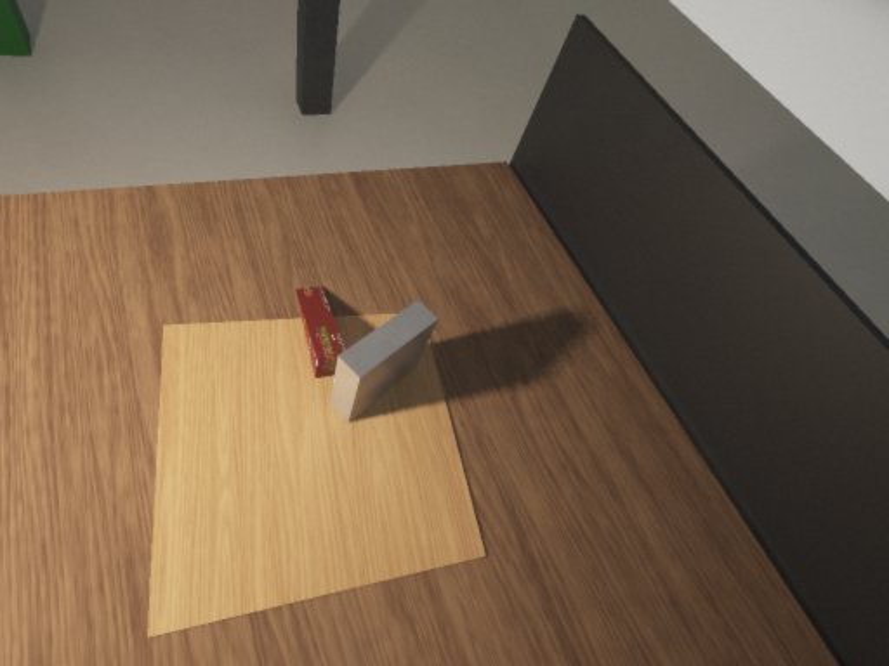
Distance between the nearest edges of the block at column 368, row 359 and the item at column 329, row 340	2.3cm
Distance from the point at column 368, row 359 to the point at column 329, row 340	12.9cm
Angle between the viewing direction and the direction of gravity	37 deg
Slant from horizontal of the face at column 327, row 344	19 deg
